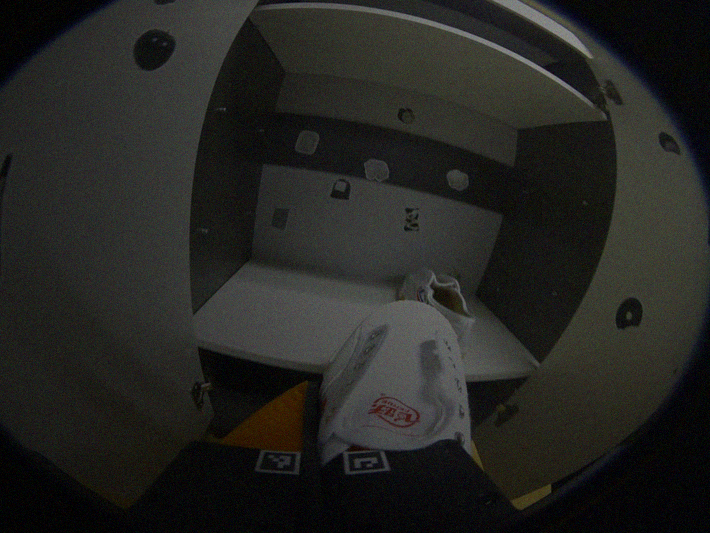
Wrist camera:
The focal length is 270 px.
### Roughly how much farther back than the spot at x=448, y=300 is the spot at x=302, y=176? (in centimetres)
9.0

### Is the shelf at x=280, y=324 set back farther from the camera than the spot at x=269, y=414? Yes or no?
yes

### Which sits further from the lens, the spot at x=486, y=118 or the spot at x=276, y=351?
spot at x=486, y=118

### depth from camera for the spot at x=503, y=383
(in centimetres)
34.0

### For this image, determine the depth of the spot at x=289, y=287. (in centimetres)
41.1

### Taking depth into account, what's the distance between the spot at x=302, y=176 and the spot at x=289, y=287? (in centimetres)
22.5

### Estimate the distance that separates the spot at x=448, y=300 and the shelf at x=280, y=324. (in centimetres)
22.8

